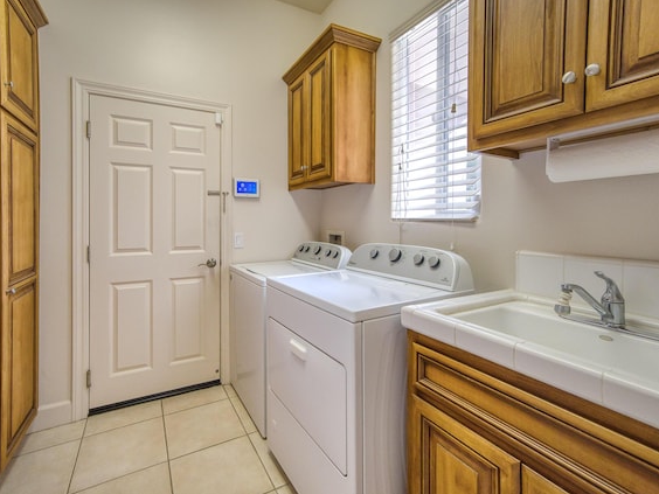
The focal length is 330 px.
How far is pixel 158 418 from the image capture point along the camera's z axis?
2.02 metres

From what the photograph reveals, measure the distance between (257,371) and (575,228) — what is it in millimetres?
1611

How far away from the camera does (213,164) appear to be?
2351 millimetres

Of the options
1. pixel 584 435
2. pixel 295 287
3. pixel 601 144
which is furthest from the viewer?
pixel 295 287

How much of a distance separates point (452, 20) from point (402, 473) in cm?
196

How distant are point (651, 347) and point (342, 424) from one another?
0.89 meters

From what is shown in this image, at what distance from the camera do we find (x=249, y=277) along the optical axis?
76.3 inches

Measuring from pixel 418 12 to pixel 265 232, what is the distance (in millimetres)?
1692

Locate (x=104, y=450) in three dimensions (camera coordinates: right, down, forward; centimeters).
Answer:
(-123, 111, 173)

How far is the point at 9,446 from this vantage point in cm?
144

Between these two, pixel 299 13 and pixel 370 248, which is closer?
pixel 370 248

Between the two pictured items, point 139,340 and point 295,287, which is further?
point 139,340

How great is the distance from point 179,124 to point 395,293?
74.5 inches

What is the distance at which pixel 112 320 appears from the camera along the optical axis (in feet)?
6.86

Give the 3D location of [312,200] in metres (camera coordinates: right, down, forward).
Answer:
(-0.15, -0.39, 2.75)

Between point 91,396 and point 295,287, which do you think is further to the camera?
point 91,396

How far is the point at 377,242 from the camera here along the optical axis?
210 cm

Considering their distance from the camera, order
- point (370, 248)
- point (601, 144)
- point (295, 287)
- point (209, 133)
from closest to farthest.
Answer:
point (601, 144), point (295, 287), point (370, 248), point (209, 133)

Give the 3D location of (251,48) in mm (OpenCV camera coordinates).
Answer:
(-595, -1504, 2465)

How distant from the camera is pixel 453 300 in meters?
1.19

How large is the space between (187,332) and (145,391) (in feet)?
1.54

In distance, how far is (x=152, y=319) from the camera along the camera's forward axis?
220cm

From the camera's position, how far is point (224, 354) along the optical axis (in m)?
2.44
